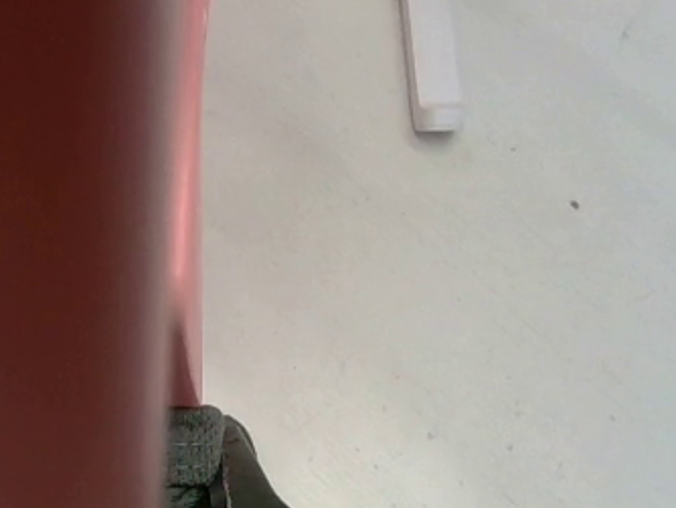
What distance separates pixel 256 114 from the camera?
0.553 metres

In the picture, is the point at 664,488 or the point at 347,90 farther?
the point at 347,90

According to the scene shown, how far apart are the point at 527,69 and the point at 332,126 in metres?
0.156

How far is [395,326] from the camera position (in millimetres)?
497

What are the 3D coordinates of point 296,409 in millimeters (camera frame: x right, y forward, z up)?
(-24, 459, -91)

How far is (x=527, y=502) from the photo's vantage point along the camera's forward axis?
460 millimetres

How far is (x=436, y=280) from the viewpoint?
0.518m

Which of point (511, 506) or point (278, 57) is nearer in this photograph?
point (511, 506)

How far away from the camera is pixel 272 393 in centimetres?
46.1

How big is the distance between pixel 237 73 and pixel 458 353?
0.245 metres

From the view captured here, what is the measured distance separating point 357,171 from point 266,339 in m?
0.138

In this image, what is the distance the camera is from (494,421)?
0.480 m

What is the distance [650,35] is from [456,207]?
228 mm

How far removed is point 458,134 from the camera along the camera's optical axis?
0.576 meters

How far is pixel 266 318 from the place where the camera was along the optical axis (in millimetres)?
483

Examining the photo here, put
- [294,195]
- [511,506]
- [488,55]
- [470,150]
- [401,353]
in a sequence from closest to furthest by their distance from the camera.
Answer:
1. [511,506]
2. [401,353]
3. [294,195]
4. [470,150]
5. [488,55]

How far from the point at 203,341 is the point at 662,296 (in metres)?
0.299

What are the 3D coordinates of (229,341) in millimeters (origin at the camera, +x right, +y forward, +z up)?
(-65, 471, -52)

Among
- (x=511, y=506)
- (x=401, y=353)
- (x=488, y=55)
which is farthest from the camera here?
(x=488, y=55)

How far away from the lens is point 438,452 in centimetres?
46.4

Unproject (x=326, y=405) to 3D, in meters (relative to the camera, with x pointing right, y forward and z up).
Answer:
(-0.007, 0.464, -0.089)

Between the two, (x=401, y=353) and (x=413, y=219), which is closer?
(x=401, y=353)

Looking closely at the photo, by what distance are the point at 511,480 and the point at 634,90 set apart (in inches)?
12.38
